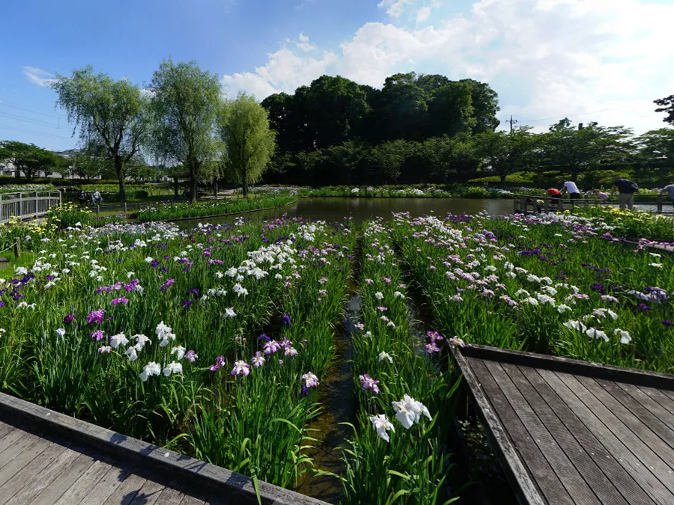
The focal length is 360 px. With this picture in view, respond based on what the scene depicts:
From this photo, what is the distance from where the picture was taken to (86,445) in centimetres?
252

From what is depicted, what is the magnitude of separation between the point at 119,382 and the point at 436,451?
2.54 metres

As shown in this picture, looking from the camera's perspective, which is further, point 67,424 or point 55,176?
point 55,176

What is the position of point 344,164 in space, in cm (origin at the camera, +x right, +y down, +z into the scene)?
(119, -1284, 5282)

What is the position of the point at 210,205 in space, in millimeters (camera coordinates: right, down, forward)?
(-7552, -2829, 21711)

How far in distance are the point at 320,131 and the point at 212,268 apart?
67.0 meters

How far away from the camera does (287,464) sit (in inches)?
94.2

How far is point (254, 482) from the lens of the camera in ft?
6.26

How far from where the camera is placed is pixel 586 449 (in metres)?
2.22

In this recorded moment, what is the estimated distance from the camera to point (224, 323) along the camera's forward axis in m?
4.37

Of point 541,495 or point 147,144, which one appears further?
point 147,144

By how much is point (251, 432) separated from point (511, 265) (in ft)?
16.9

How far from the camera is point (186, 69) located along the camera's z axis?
26490 mm

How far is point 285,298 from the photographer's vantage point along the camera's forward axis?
5.42 m

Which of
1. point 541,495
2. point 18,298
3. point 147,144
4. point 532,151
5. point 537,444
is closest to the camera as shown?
point 541,495

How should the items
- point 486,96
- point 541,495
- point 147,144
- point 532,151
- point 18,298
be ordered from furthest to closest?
1. point 486,96
2. point 532,151
3. point 147,144
4. point 18,298
5. point 541,495

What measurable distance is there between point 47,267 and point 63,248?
11.5 ft

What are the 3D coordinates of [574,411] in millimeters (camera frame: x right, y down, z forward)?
(1751, 1170, 2635)

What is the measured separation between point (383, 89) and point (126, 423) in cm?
7130

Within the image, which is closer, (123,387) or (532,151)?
(123,387)

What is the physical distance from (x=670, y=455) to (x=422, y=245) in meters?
6.79

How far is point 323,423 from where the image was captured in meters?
3.48

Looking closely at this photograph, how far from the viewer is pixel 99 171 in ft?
166
